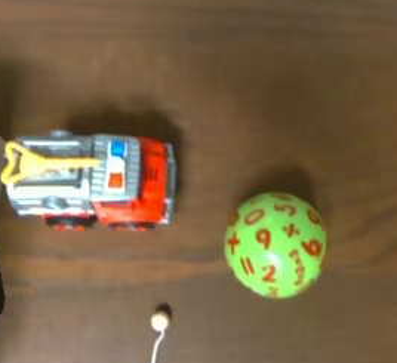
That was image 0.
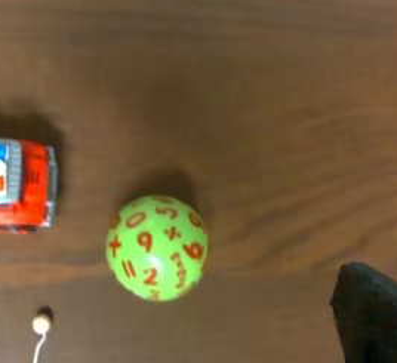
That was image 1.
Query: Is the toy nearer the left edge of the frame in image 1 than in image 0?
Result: yes
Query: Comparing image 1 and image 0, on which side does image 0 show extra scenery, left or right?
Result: left
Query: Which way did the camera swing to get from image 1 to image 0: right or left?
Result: left
